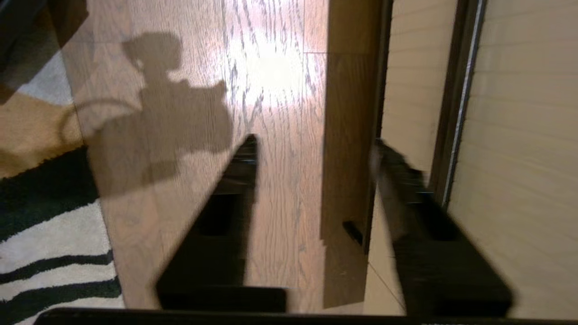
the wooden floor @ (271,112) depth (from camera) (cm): 53.3
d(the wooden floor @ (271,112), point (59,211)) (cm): 38.2
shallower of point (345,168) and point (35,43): point (35,43)
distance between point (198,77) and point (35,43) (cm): 21.6
